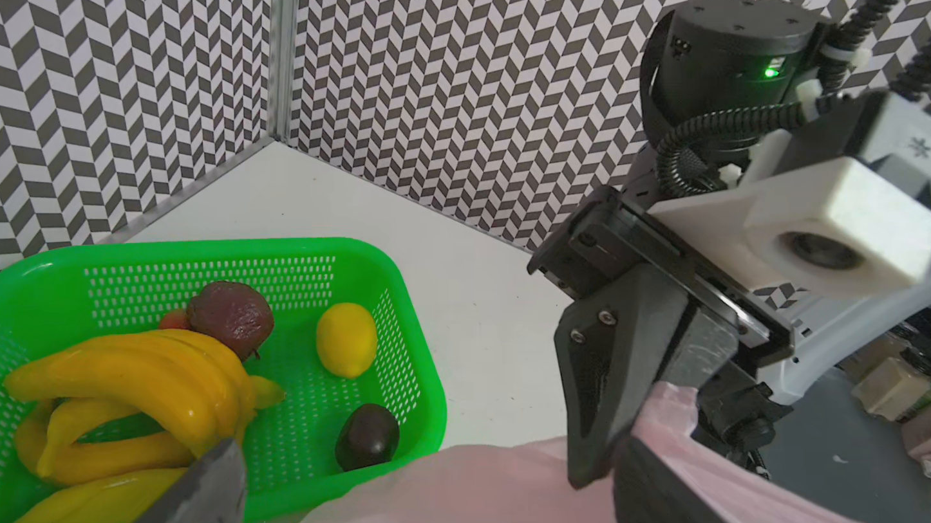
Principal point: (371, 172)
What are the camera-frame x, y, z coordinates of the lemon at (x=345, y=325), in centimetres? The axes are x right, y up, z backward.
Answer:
-8.0, -11.7, -47.0
